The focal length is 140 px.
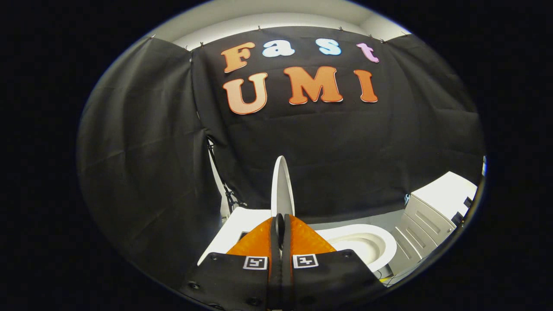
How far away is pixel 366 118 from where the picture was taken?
2.923 feet

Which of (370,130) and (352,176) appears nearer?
(370,130)

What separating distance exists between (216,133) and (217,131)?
0.072 ft

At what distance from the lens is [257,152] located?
108.9cm

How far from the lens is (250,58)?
2.677ft

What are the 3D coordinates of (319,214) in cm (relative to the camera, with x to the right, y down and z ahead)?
(37.4, 58.5, 124.7)

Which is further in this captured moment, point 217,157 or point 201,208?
point 217,157

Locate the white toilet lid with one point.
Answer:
(283,185)

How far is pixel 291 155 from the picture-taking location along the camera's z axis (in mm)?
1056

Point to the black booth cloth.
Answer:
(142, 172)

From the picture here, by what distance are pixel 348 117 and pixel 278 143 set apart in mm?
573

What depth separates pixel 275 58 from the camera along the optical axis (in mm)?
806

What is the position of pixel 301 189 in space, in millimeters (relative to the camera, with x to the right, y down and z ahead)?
(172, 270, 1156)

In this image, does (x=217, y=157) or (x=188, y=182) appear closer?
(x=188, y=182)

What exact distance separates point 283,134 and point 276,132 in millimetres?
58

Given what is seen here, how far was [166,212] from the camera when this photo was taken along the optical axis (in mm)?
587

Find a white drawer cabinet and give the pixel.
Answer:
[436, 207]

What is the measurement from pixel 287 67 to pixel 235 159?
3.213 ft

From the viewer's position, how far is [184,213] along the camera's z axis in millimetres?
732

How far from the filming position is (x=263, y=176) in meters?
1.179
